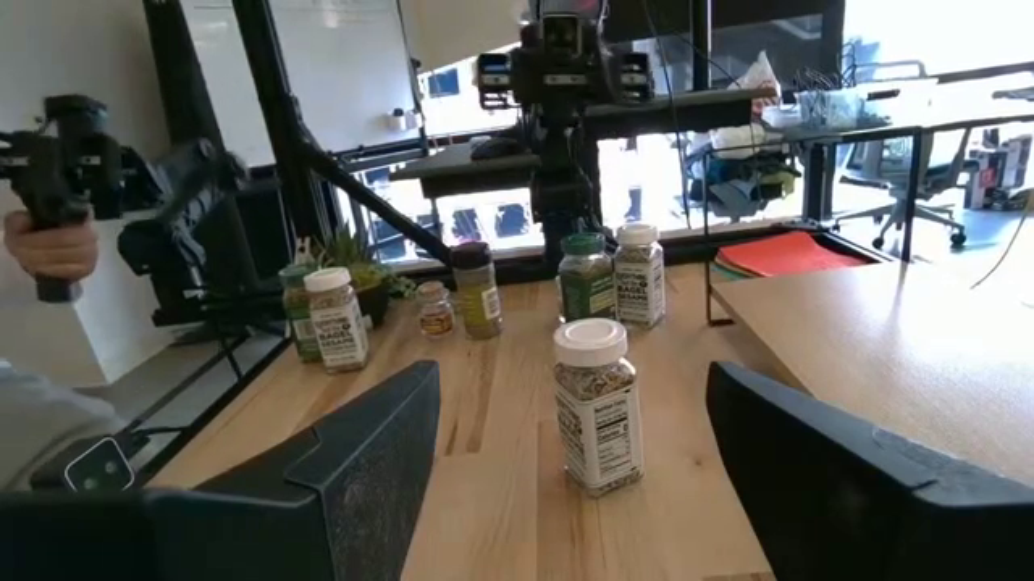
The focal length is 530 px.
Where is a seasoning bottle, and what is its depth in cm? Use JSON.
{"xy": [575, 468], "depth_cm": 34.7}
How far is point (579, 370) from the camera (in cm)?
31.0
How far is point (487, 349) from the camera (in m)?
0.573
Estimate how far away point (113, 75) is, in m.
2.551
